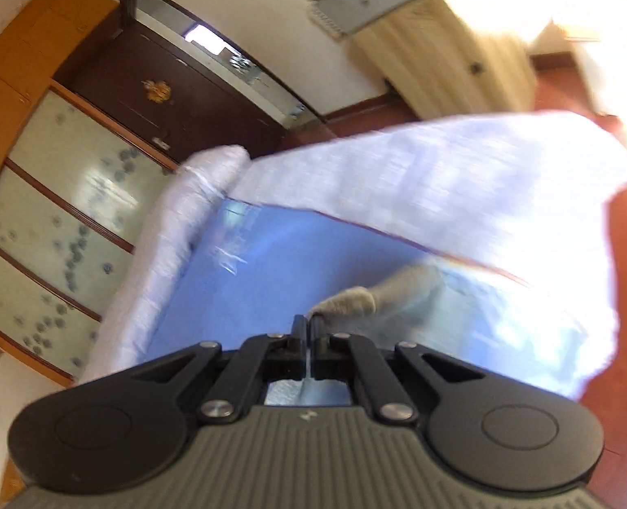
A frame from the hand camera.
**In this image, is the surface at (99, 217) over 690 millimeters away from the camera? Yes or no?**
yes

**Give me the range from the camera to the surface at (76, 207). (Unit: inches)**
Approximately 58.9 inches.

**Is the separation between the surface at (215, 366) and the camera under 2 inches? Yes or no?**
no

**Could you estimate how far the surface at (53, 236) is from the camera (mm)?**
Around 1446 millimeters.

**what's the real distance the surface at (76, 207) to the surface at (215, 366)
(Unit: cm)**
Straight line: 207.2 centimeters.

